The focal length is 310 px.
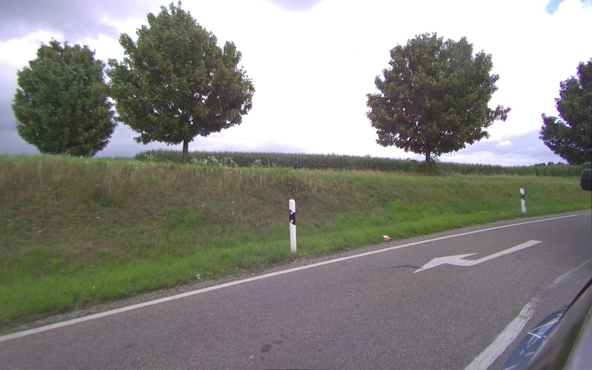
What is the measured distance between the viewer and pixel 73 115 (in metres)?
30.8

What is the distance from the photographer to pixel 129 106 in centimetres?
1652

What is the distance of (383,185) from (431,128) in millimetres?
11085

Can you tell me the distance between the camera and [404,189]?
13063 millimetres

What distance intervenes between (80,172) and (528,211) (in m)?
15.5

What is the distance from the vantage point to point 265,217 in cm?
880

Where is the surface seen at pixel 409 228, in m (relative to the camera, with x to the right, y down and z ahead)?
(3.20, 1.23, 8.35)

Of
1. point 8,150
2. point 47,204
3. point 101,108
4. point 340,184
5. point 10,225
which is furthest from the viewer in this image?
point 101,108

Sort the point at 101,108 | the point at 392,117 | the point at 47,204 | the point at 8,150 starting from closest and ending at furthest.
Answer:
the point at 47,204, the point at 8,150, the point at 392,117, the point at 101,108

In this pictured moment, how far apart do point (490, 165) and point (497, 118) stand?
20.4 m

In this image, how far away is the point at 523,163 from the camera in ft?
159

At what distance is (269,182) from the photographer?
1033 cm

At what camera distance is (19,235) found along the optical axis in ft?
18.8

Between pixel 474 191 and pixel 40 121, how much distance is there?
35.1m

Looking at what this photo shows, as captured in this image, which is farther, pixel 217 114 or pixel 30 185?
pixel 217 114

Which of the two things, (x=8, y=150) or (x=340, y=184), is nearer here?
(x=8, y=150)

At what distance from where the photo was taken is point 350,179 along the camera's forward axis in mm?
12485

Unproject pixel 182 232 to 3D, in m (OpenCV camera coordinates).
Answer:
(-2.53, 1.13, 7.08)

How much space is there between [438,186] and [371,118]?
1099cm

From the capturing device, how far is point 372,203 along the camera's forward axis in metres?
11.4

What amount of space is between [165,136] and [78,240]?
14.8 metres

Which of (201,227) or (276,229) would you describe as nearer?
(201,227)

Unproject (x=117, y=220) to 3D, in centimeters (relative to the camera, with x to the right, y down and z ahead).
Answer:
(-394, 86, 689)
